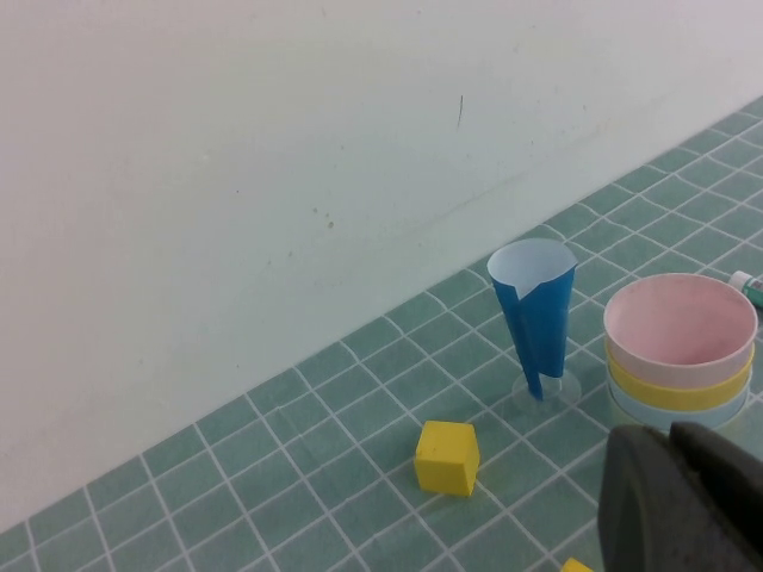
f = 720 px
Let's figure out how wide the yellow block seen at (446, 461) is. In cm, please. A rough figure will do.
Answer:
about 5 centimetres
